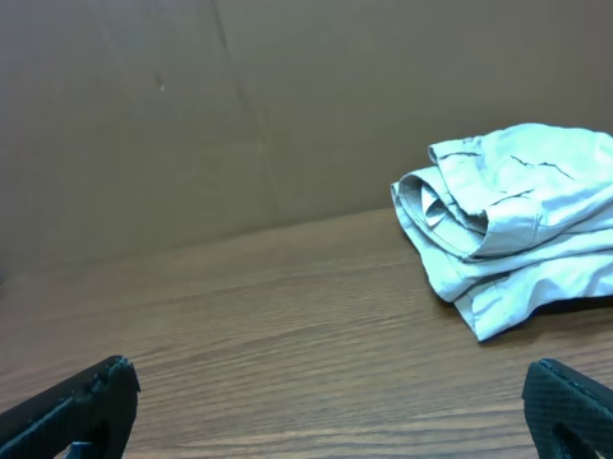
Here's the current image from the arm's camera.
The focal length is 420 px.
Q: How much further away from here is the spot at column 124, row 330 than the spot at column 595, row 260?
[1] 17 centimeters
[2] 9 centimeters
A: 1
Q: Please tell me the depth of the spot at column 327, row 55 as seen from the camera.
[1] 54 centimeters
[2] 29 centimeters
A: 1
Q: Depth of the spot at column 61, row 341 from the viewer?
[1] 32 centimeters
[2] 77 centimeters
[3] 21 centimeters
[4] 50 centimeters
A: 4
